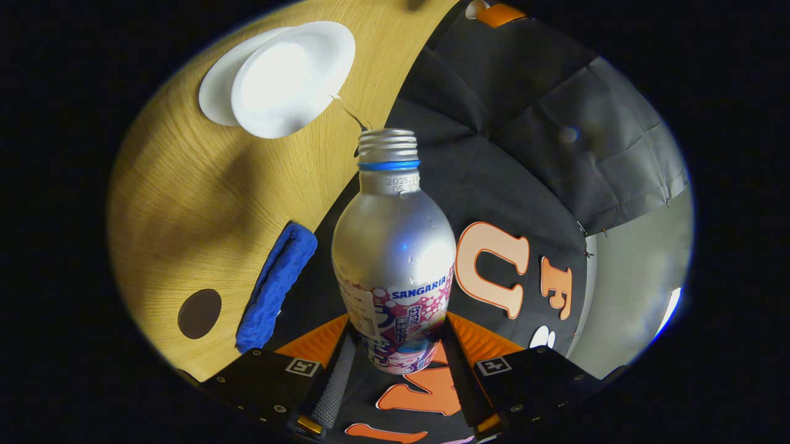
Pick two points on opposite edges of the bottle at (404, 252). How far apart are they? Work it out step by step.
Actual size ~ 5.5 cm
Edges: (332, 242), (454, 260)
Size in the image = sqrt((454 - 332)**2 + (260 - 242)**2) = 123 px
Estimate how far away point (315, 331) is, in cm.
10.1
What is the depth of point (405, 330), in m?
0.088
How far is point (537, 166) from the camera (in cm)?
80.3
